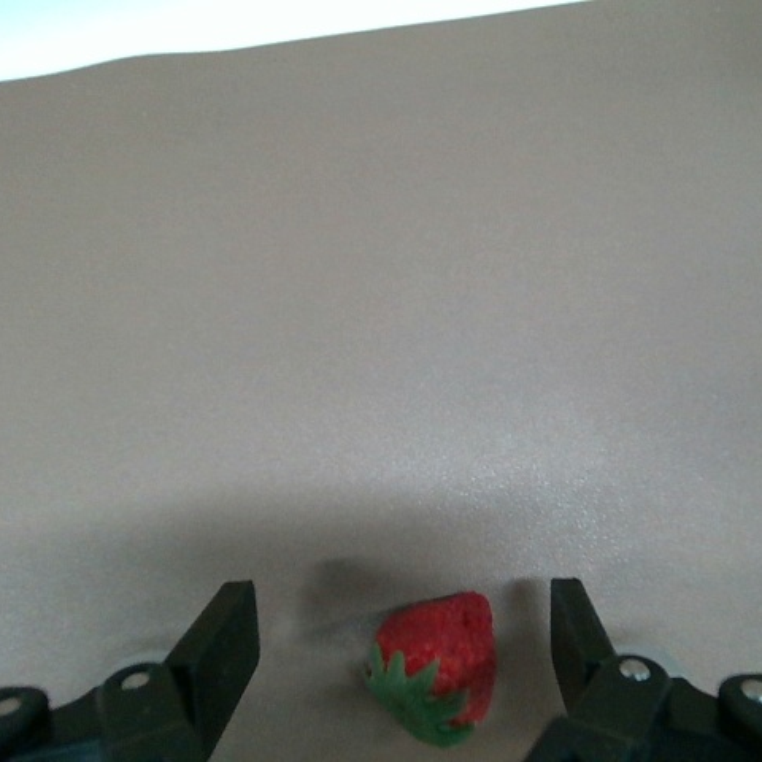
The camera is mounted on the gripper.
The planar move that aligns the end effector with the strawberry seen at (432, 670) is 0.3 in right and 0.2 in down.
